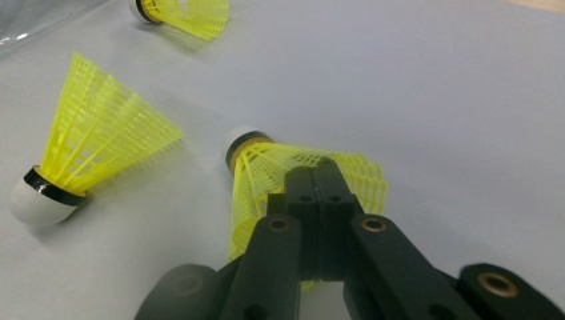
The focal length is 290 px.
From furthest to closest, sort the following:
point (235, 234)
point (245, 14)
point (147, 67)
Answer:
point (245, 14) → point (147, 67) → point (235, 234)

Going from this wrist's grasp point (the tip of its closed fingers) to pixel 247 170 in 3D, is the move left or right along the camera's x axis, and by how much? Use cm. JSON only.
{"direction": "left", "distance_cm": 2.5}

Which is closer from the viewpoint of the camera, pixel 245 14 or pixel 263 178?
pixel 263 178

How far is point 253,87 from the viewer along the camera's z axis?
0.660 ft

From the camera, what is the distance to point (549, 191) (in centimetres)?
14.6

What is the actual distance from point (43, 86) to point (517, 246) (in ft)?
1.015

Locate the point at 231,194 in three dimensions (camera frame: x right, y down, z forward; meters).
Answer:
(-0.027, 0.018, 0.153)

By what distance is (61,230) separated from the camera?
14.5 cm

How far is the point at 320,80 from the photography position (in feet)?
0.665

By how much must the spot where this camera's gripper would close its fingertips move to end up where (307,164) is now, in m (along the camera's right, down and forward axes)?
(0.002, -0.006, 0.013)

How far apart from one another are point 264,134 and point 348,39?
120mm

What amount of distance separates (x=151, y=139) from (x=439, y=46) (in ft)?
0.708

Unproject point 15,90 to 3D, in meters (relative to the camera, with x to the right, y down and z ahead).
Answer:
(-0.195, -0.051, 0.210)

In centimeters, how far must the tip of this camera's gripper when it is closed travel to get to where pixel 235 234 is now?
3.8

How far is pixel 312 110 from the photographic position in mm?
186

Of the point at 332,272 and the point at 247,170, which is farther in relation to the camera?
the point at 247,170

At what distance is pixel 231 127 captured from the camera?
0.181m

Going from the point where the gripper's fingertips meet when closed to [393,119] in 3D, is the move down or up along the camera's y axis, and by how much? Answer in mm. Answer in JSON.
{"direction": "up", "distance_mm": 34}

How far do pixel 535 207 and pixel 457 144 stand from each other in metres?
0.047

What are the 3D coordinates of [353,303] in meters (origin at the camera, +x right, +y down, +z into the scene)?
(0.018, 0.036, 0.072)

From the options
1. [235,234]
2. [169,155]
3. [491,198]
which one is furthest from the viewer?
[169,155]

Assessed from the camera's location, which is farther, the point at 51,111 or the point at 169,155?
the point at 51,111

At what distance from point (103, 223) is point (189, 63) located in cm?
13.1

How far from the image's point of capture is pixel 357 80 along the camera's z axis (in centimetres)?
20.1

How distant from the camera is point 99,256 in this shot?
0.137m

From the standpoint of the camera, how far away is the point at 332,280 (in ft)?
0.274

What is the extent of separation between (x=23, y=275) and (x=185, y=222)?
0.249 feet
